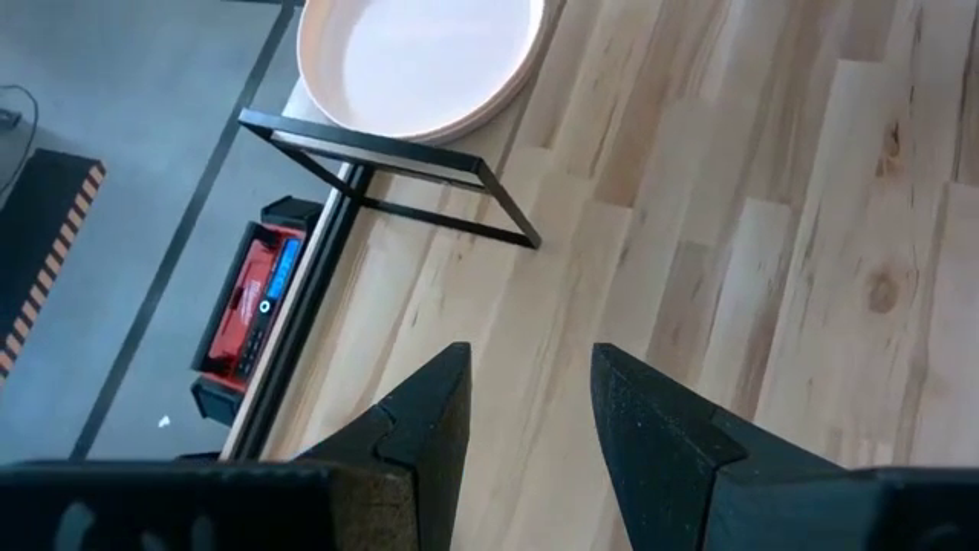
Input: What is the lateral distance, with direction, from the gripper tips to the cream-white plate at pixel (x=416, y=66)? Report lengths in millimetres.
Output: Left by 69 millimetres.
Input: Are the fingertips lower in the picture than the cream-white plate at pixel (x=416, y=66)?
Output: Yes.
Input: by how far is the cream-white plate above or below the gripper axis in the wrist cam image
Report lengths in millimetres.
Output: Up by 79 millimetres.
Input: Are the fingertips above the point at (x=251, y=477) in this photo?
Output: Yes.
